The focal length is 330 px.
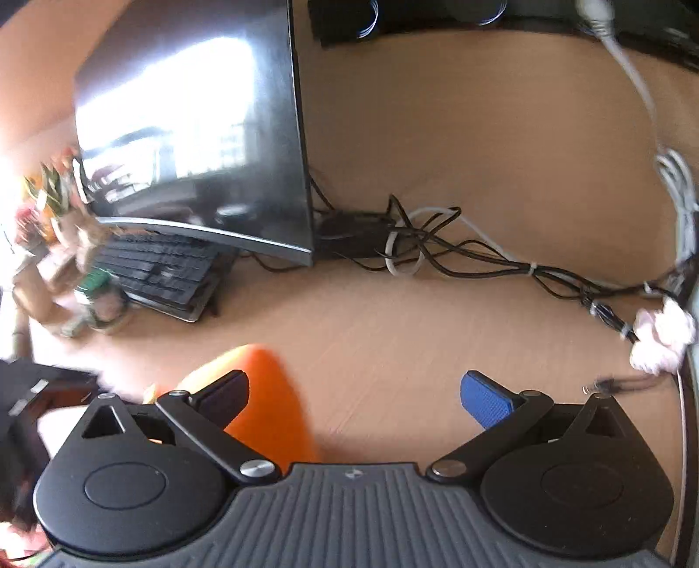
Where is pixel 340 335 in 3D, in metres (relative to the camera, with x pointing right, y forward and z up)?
(-0.012, 0.311, -0.035)

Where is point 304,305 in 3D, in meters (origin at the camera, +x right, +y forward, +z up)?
(-0.052, 0.356, -0.007)

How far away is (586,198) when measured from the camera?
0.286 m

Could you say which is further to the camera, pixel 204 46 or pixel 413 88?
pixel 413 88

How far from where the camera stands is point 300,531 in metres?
0.039

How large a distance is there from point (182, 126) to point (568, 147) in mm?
434

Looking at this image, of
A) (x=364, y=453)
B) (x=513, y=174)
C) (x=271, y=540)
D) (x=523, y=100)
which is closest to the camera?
(x=271, y=540)

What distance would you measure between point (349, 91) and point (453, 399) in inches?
15.45

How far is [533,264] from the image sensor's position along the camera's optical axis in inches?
13.06

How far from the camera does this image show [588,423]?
6.3 cm

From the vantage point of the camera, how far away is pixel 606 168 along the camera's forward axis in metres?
0.254

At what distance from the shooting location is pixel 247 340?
1.059 feet

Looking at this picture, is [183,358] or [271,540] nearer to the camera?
[271,540]

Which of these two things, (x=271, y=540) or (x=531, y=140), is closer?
(x=271, y=540)

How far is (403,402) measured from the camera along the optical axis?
241mm

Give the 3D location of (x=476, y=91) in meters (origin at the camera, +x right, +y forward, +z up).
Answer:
(0.139, 0.296, 0.233)

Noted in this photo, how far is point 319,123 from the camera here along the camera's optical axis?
432mm

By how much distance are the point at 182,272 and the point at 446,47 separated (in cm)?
42.7

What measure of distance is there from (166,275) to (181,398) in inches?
14.55

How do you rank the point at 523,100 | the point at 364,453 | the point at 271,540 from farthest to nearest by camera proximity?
the point at 523,100, the point at 364,453, the point at 271,540

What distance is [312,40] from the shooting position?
0.352 m

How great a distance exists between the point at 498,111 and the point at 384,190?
7.58 inches

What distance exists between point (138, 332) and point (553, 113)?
0.553 m
